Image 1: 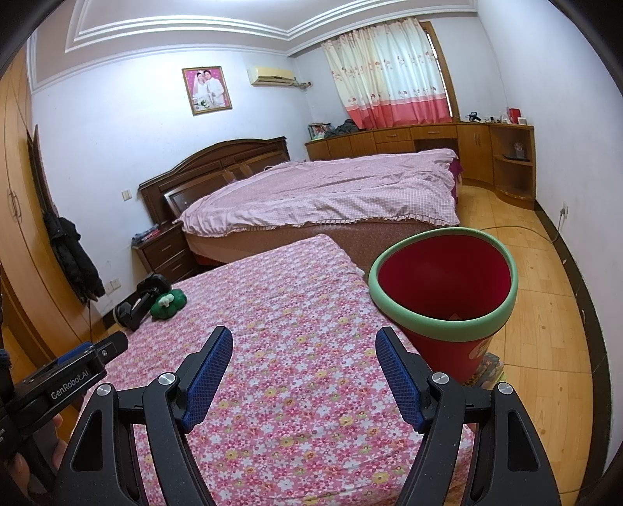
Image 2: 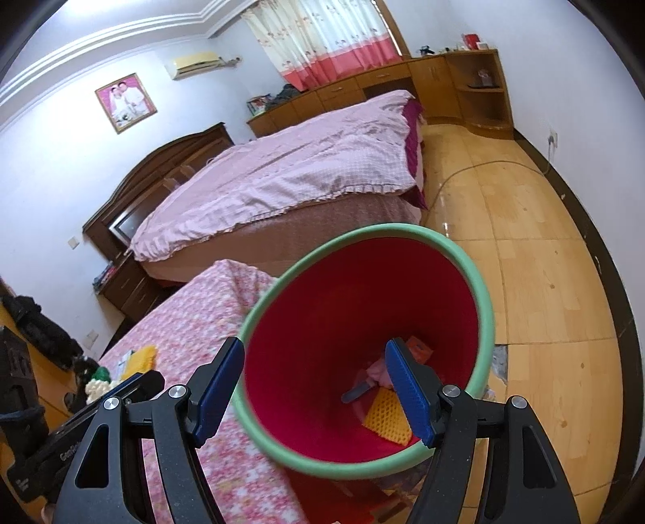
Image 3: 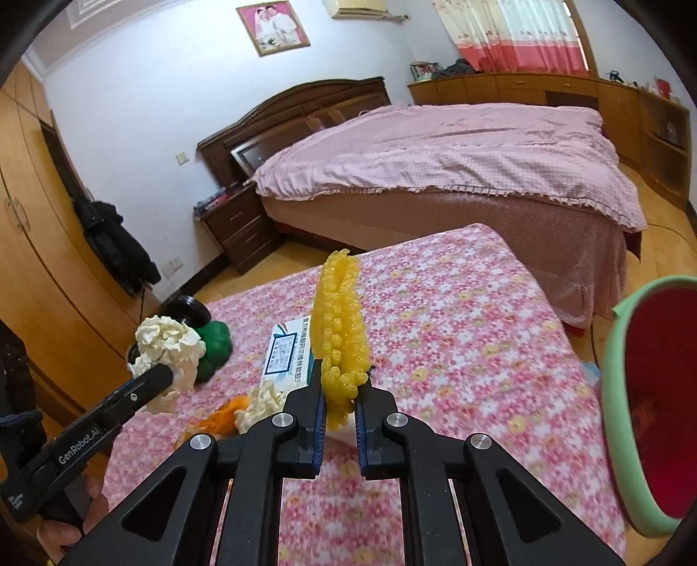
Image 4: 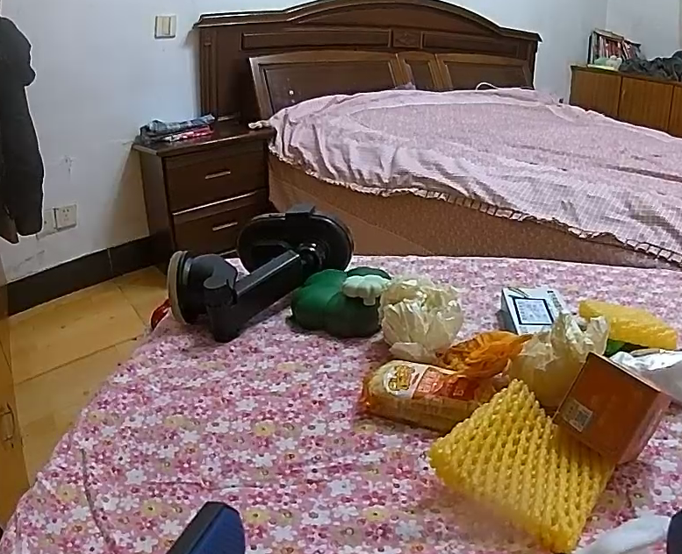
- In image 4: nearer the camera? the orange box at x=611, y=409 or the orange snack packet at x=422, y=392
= orange box
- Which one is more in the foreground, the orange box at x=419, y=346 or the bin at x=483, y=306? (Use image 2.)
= bin
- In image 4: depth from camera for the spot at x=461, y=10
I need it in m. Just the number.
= 2.59
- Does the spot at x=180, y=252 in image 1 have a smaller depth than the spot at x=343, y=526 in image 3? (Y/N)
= N
